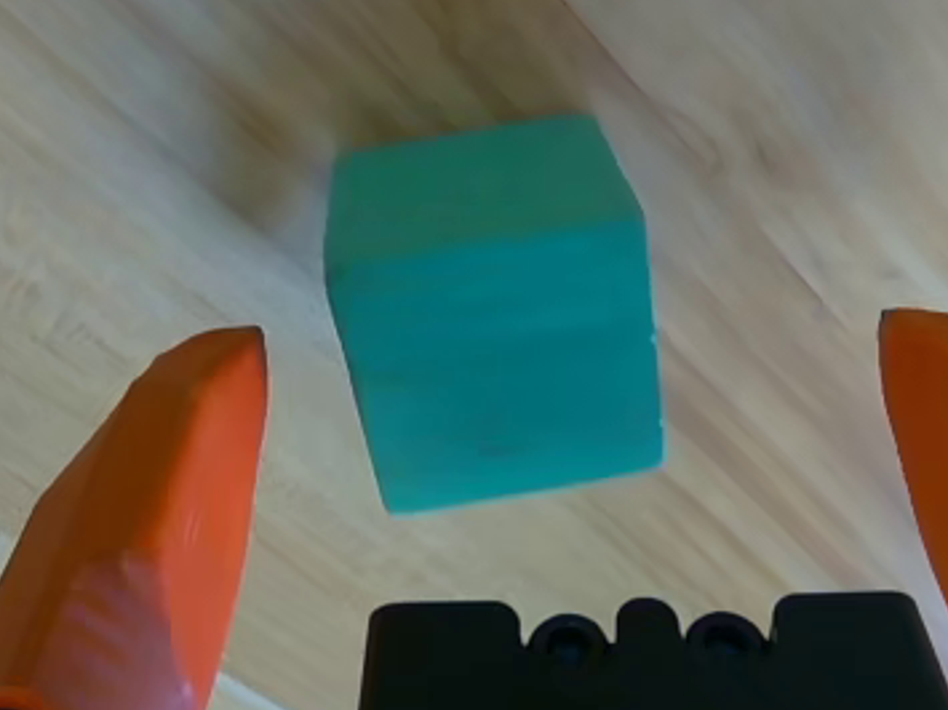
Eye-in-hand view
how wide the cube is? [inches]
1.6 inches

